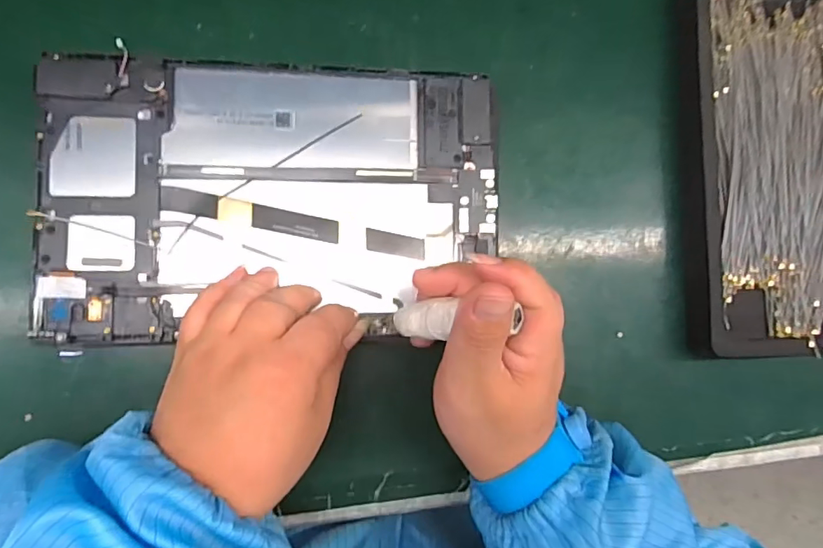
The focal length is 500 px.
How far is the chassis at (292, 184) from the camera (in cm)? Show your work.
Endpoints: (30, 217), (499, 217)
Physical size: about 25.4 cm
Apparent size = 499 - 30 = 469 px
Distance = focal length * physical size / apparent size = 500 * 25.4 / 469 = 27.1 cm
